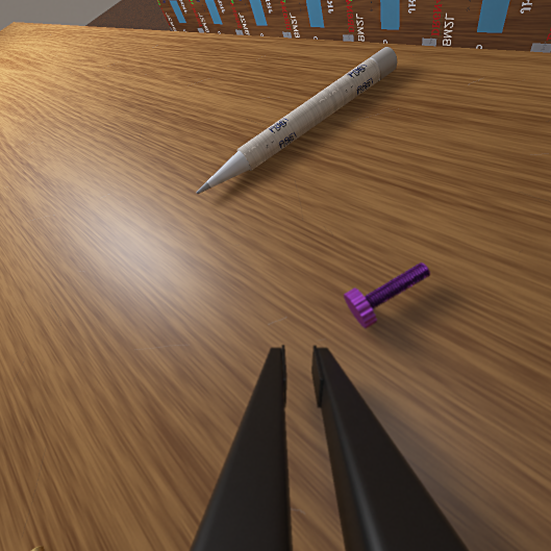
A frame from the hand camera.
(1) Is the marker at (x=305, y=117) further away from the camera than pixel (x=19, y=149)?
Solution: No.
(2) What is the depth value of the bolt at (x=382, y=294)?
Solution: 11.4 cm.
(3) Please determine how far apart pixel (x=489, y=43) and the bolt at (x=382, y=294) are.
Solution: 56.9 cm.
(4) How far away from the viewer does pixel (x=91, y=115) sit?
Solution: 30.4 cm.
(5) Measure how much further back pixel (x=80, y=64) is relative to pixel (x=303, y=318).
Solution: 27.0 cm.
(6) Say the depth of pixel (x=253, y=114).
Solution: 22.0 cm.
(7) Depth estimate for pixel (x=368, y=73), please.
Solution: 18.6 cm.
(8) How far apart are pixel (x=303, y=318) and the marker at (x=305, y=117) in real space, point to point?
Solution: 11.8 cm.
